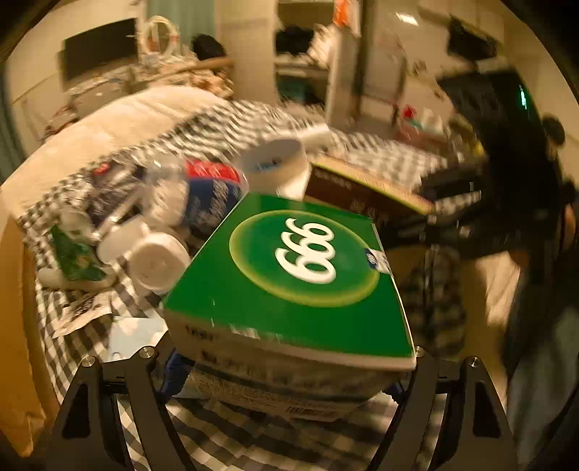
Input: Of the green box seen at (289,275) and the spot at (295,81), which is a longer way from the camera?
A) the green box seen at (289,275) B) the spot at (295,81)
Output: B
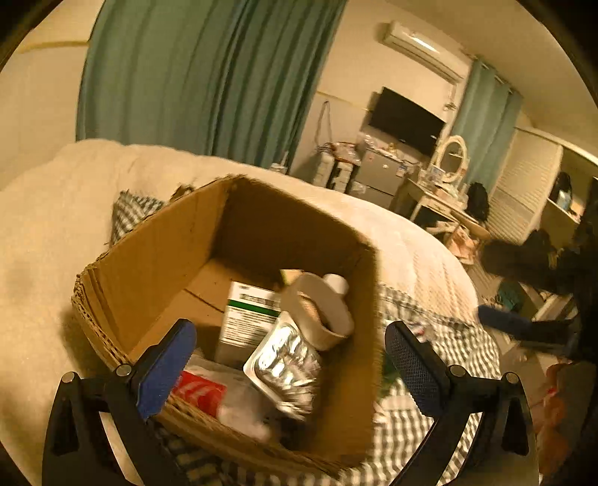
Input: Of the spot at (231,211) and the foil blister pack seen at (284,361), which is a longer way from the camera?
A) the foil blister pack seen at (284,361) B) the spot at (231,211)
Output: B
